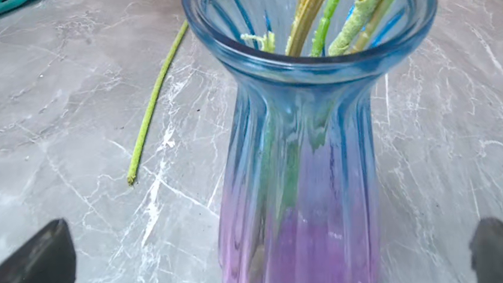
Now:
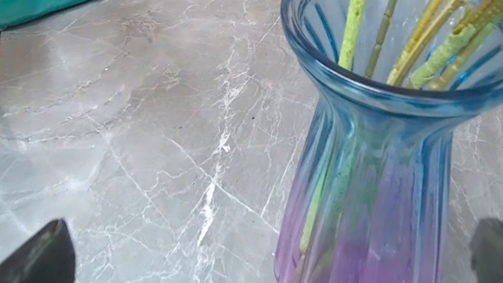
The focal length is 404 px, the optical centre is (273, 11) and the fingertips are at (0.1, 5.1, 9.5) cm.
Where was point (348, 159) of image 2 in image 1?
[267, 136]
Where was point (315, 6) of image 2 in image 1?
out of view
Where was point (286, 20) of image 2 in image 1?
[188, 2]
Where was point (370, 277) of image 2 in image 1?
[305, 251]
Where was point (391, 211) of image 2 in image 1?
[315, 181]
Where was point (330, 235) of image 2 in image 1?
[262, 215]
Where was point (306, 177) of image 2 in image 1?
[234, 160]
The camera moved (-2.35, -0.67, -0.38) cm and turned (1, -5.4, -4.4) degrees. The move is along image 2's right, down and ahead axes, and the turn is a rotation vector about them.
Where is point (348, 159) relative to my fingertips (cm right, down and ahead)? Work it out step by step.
In image 1: (267, 136)
Lens distortion: small
Corrected for the turn = (267, 136) rotated by (-1, 5.4, 4.4) degrees = (295, 145)
Disparity in x = 295 - 348 = -53 px
Pixels from centre = 295 - 273 = 22 px
Depth = (focal length · move right - pixels from centre · move ahead) / disparity = (404 · (-2.35) - 22 · (-0.38)) / (-53) = (-949.4 - (-8.36)) / (-53) = -941.04 / (-53) = 17.8 cm
Right of the camera ≈ 3.3 cm
Down from the camera ≈ 6.1 cm
From the fingertips = (right, down, depth) - fingertips = (3.3, 6.1, 17.8) - (0.1, 5.1, 9.5) = (3.2, 1.0, 8.3) cm
Is that point where the fingertips would close? no
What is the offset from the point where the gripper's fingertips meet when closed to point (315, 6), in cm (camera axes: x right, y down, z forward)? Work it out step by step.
In image 1: out of view, so can't triangulate
Estimated depth ≈ 19.2 cm
Right of the camera = (x - centre x) · depth / focal length = (315 - 273) · 19.2 / 404 = 2.0 cm
Down from the camera = (y - centre y) · depth / focal length = (6 - 11) · 19.2 / 404 = -0.2 cm
From the fingertips = (right, down, depth) - fingertips = (2.0, -0.2, 19.2) - (0.1, 5.1, 9.5) = (1.9, -5.3, 9.7) cm
Is that point where the fingertips would close? no
